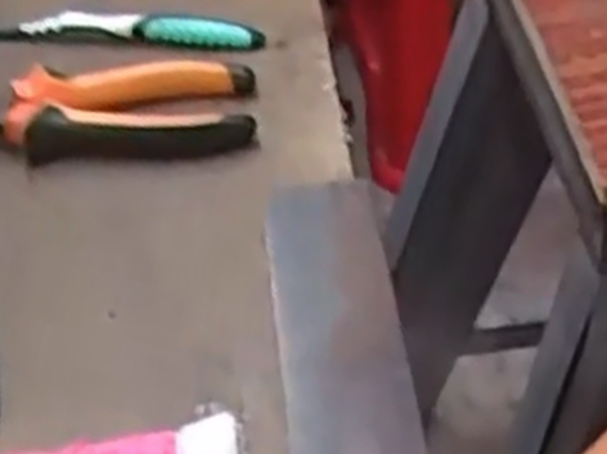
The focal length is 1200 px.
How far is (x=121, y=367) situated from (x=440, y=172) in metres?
0.521

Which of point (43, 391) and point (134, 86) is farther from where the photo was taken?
point (134, 86)

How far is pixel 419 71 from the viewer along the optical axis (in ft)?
5.194

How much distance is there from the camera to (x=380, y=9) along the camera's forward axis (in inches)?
59.50

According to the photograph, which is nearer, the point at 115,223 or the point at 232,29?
the point at 115,223

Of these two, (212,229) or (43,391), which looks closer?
(43,391)

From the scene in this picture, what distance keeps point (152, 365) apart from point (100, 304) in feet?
0.139

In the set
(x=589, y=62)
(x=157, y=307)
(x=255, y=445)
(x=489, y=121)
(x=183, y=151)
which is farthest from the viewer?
(x=489, y=121)

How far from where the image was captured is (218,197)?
54.9 centimetres

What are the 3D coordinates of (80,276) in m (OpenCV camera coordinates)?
(-0.096, 0.021, 0.520)

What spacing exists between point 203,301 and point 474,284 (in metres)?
0.578

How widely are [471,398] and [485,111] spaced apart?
486 mm

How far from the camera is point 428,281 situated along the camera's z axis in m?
1.049

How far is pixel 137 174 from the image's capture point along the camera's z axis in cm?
56.4

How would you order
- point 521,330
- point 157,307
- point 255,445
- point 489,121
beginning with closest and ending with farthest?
point 255,445, point 157,307, point 489,121, point 521,330

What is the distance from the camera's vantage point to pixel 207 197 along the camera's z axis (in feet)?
1.808

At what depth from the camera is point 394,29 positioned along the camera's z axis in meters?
1.529

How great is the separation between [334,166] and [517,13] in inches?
8.62

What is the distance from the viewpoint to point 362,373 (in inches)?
18.24

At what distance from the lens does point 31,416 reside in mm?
471

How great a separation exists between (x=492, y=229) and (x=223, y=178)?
49.2 cm

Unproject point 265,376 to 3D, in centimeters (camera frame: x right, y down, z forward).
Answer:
(-1.5, 5.8, 47.2)

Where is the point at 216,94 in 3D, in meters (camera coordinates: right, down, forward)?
(-0.042, -0.065, 0.588)
